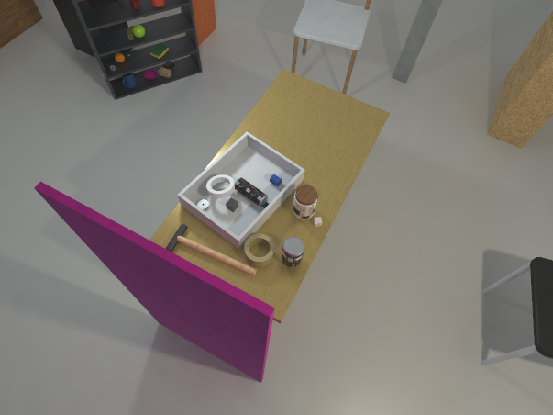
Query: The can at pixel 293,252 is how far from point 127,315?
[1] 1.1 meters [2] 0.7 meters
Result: 1
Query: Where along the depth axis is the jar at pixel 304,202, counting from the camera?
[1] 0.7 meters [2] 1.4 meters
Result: 2
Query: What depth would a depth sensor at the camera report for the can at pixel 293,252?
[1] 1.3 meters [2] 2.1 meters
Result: 1
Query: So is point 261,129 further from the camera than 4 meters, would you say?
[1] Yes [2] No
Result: 2
